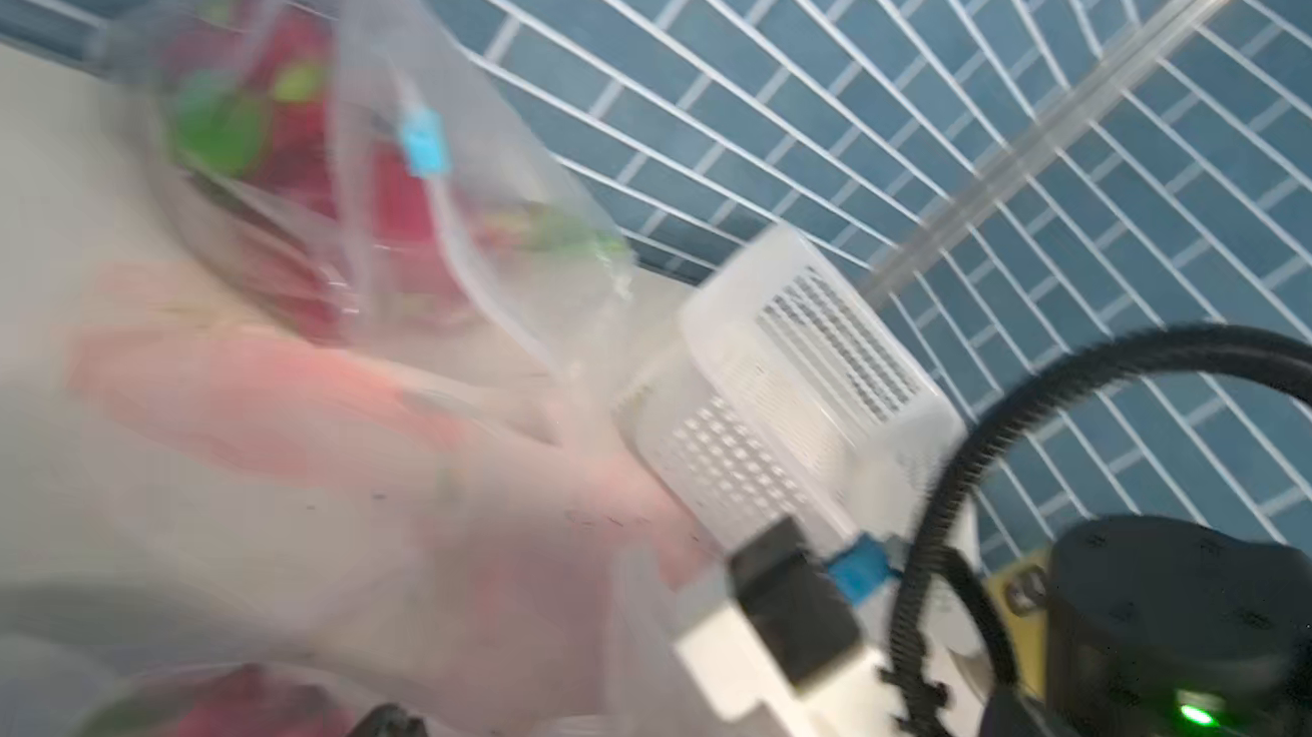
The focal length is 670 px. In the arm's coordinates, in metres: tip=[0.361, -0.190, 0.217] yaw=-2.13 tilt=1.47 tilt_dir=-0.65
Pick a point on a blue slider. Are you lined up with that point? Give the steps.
Blue slider: pixel (420, 146)
Where the gripper would land if it went straight down: below the picture
Gap right in the picture ≈ -0.085 m
Gap up in the picture ≈ 0.207 m
Picture right, in the arm's axes = (cos(yaw), sin(yaw)) = (cos(-2.13), sin(-2.13)) = (-0.531, -0.848)
Picture up, in the arm's axes = (-sin(yaw), cos(yaw)) = (0.848, -0.531)
Move = gap right × picture right + gap up × picture up = -0.085 × (-0.531, -0.848) + 0.207 × (0.848, -0.531) = (0.221, -0.038) m
Goal = tip + move = (0.361, -0.190) + (0.221, -0.038) = (0.582, -0.228) m
Length of the move = √(0.221² + (-0.038)²) = 0.224 m
Lined up (within 0.02 m)? 0.224 ≥ 0.02, so no
